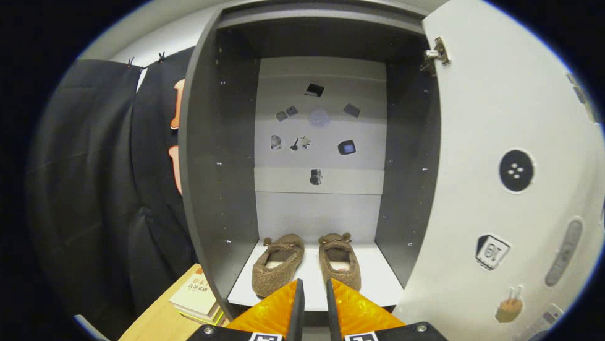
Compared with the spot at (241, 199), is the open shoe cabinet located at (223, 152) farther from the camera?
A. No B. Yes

A

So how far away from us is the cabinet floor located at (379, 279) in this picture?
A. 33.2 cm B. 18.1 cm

A

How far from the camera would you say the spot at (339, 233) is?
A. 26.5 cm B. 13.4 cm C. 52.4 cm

C

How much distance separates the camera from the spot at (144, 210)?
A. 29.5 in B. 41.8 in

A

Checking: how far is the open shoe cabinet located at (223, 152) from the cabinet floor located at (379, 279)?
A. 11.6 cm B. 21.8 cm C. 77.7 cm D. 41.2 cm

D

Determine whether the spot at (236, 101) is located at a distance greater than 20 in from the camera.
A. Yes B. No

B

